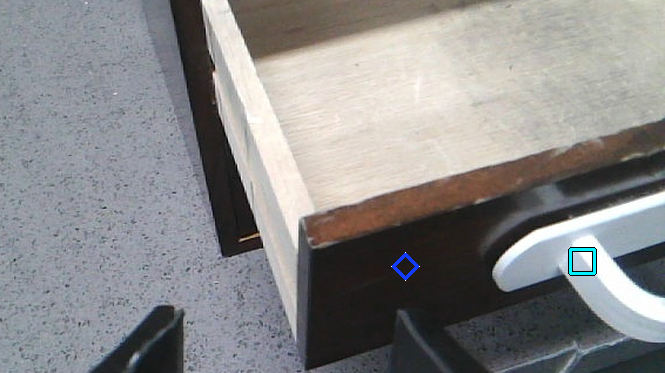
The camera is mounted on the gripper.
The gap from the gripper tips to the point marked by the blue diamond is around 5.1 cm.
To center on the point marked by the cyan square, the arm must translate right.
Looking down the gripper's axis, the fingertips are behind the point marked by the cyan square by 4.5 cm.
